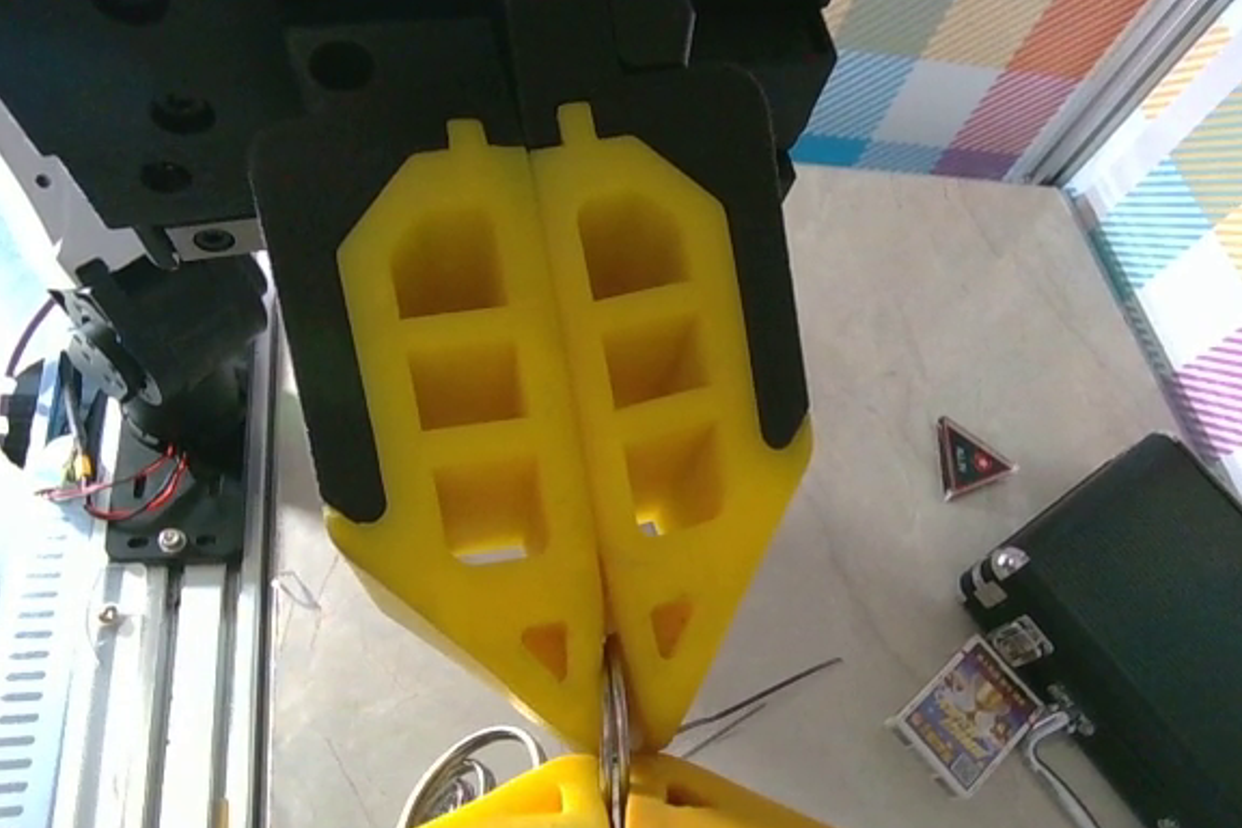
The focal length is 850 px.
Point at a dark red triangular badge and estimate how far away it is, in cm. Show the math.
Location: (969, 462)
Endpoints: (957, 425), (981, 485)
Apparent span = sqrt((981 - 957)^2 + (485 - 425)^2) = 65 px
Physical span: about 4.9 cm
Distance = focal length * physical span / apparent span = 850 * 4.9 / 65 = 64.1 cm
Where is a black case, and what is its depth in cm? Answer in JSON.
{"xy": [1165, 602], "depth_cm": 52.7}
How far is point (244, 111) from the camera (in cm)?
9.4
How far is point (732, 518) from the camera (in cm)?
8.6
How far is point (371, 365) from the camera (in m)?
0.078
